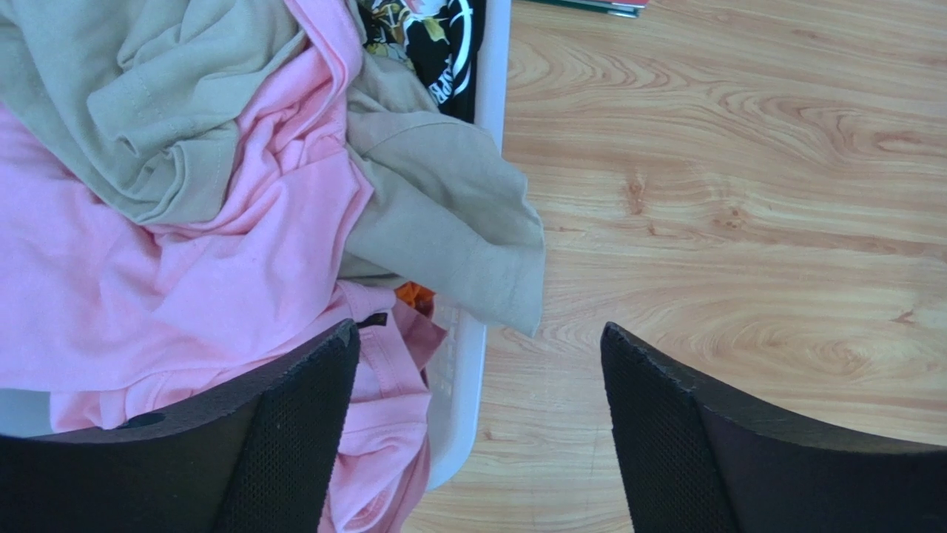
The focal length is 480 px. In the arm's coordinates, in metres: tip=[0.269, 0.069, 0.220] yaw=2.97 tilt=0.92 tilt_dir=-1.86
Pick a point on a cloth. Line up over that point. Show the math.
Cloth: pixel (133, 76)
Spot straight below the gripper: (446, 311)
Error right in the image: about -0.134 m
Error up in the image: about 0.098 m
Image right, in the arm's axes = (cos(yaw), sin(yaw)) = (cos(2.97), sin(2.97)) = (-0.985, 0.171)
Image up, in the arm's axes = (-sin(yaw), cos(yaw)) = (-0.171, -0.985)
Move = error right * image right + error up * image up = -0.134 * (-0.985, 0.171) + 0.098 * (-0.171, -0.985) = (0.115, -0.119) m
Target = tip + move = (0.269, 0.069) + (0.115, -0.119) = (0.384, -0.050) m
Length of the move = sqrt(0.115^2 + (-0.119)^2) = 0.165 m
Lined up before moving (within 0.02 m)? 0.165 >= 0.02, so no
